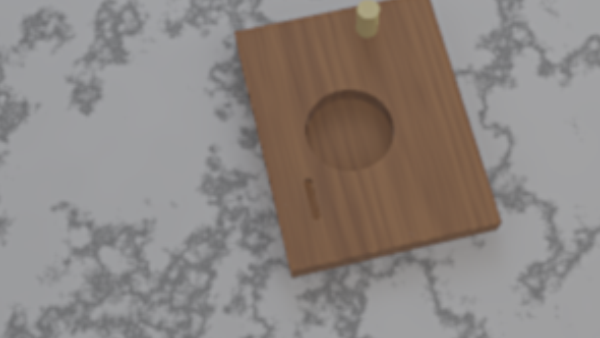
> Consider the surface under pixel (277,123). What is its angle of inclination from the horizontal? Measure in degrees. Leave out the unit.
0
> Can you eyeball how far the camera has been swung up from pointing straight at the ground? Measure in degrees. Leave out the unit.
22
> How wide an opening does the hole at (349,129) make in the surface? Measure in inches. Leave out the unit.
2
